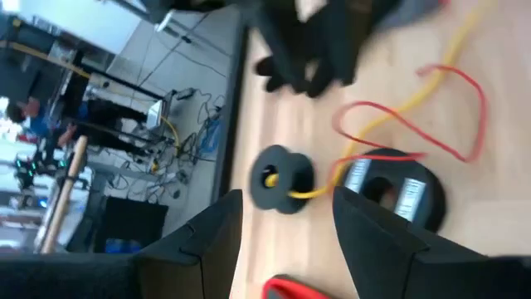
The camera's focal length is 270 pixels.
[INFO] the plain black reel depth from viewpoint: 10 inches
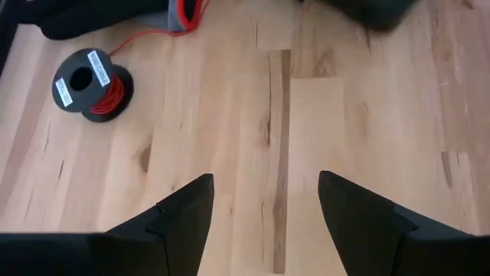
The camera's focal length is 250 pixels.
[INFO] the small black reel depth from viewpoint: 10 inches
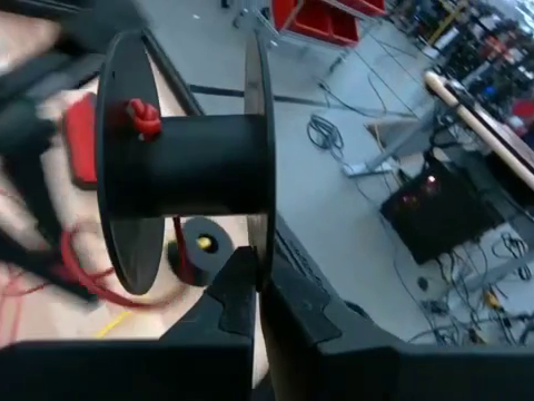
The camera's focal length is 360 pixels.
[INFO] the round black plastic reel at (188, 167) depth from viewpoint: 4 inches
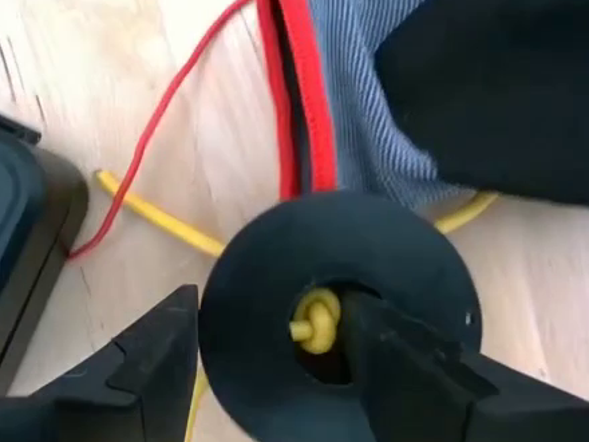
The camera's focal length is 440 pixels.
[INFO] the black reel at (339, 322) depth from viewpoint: 4 inches
